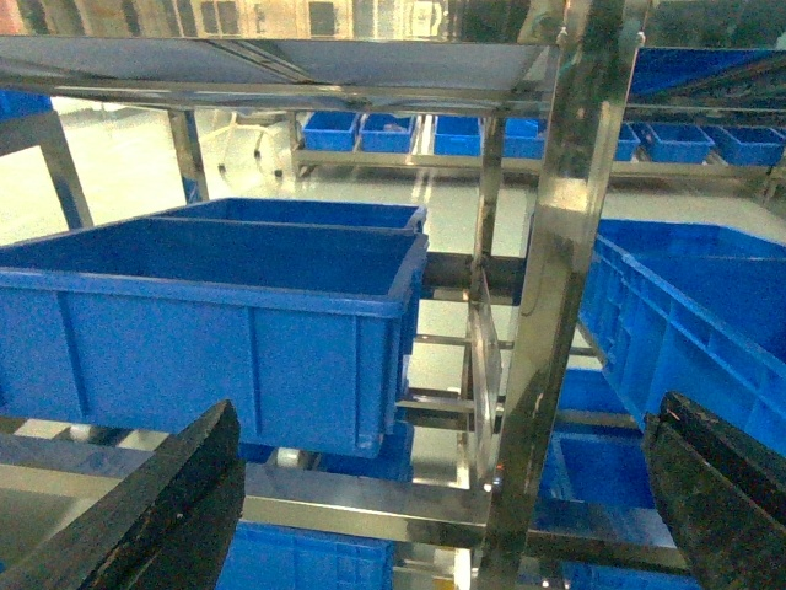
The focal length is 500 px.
would 16 cm of forward travel leave the gripper short of the blue crate seen at x=140, y=322
Yes.
Q: lateral offset of the blue crate seen at x=140, y=322 from the end effector's fingertips.
25 cm to the left.
